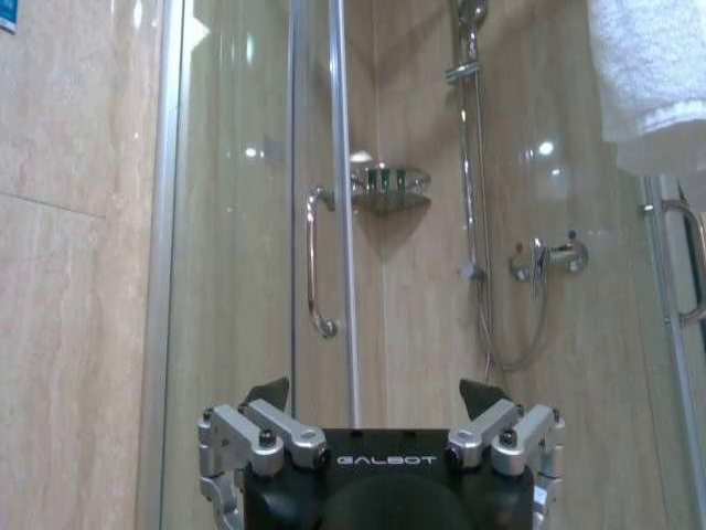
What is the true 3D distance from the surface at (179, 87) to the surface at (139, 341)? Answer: 381 mm.
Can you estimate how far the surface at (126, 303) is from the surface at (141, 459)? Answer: 204 mm.
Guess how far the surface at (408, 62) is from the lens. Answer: 1295 mm.
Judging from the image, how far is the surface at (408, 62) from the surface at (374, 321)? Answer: 700 mm.
